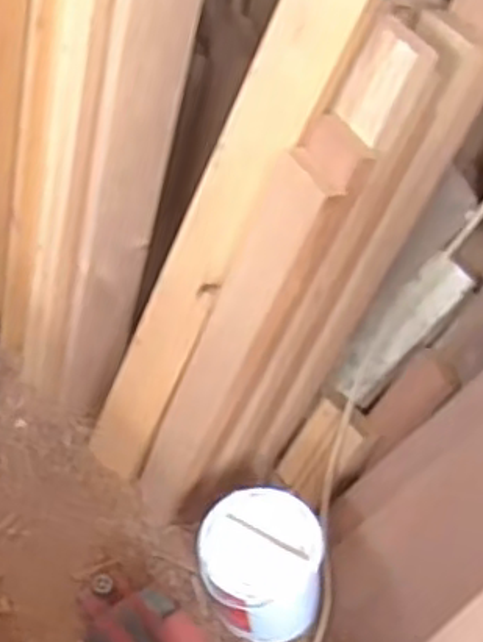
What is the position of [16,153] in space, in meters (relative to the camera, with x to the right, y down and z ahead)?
(-0.379, -0.278, 1.484)

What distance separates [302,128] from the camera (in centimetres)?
110.2

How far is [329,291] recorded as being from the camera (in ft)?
4.218

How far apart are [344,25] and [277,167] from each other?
17.0cm

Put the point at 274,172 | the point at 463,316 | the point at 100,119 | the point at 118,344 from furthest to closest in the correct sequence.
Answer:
the point at 118,344 → the point at 463,316 → the point at 100,119 → the point at 274,172

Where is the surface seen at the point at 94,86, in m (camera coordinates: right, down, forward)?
(-0.202, -0.316, 1.225)

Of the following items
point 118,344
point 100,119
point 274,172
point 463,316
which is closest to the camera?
point 274,172

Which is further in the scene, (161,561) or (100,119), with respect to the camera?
(161,561)

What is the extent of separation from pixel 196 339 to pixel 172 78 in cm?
36.2

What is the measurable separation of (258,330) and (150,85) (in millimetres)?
353

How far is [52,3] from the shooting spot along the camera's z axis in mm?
1275

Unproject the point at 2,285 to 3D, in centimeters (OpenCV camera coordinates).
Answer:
(-46.0, -6.8, 166.6)

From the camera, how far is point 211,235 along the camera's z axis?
1247 millimetres

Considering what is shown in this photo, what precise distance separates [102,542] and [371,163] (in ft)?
2.570

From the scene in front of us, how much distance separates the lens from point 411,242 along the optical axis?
1.336m

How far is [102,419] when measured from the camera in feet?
5.036

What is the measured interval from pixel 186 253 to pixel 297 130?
0.276 m

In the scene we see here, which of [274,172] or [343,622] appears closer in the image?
[274,172]

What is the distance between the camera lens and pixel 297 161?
1059 millimetres

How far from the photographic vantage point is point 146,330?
1.411m

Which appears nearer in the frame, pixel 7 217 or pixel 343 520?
pixel 343 520

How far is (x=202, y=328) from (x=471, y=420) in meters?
0.405

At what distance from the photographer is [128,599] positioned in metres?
1.331
